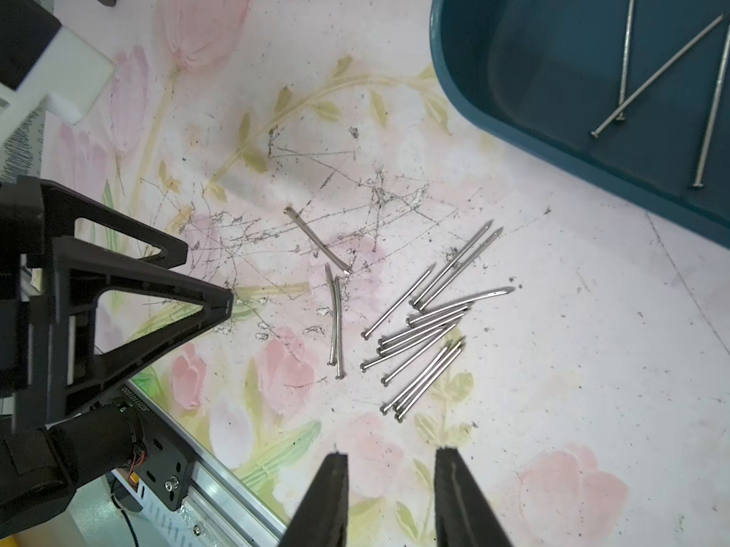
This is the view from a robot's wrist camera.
<question>How far away is the thin nail seen at 293,214 from the hand's fingertips? A rough figure will do.</question>
<answer>229 millimetres</answer>
